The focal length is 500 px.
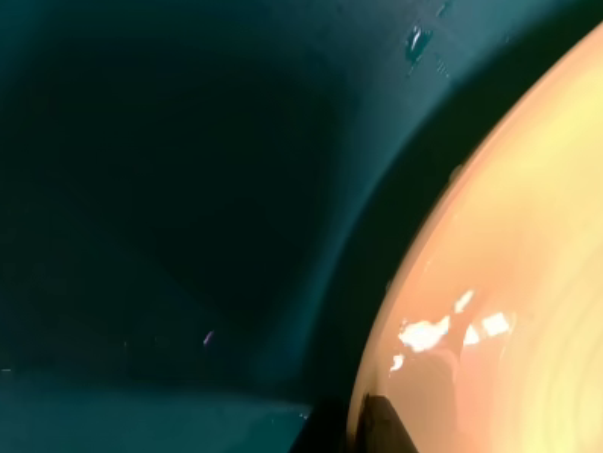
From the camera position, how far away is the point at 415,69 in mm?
80

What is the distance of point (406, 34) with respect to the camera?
0.08 metres

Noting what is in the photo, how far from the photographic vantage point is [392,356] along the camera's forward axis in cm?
9.3

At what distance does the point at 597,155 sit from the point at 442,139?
29 mm

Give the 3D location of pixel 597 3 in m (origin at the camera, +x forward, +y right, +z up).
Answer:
(0.077, 0.049, 0.037)

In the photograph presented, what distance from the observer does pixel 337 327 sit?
95 mm

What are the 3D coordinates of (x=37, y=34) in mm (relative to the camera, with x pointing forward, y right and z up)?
(79, -39, 29)

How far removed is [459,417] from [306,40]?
0.08 metres

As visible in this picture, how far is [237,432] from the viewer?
0.341 ft

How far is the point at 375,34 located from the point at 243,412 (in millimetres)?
77

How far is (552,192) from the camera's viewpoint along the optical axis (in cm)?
8.6

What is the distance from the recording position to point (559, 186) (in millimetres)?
86

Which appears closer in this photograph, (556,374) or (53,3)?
(53,3)

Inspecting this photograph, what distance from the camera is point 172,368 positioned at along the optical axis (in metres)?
0.10

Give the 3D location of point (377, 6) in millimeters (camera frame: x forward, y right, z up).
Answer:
(79, 12, 35)

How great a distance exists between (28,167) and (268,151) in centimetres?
3.9

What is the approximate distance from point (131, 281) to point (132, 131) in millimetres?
27

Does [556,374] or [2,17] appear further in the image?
[556,374]

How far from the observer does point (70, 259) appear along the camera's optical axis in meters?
0.09

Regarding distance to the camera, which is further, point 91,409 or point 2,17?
point 91,409

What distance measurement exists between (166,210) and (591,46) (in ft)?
0.25
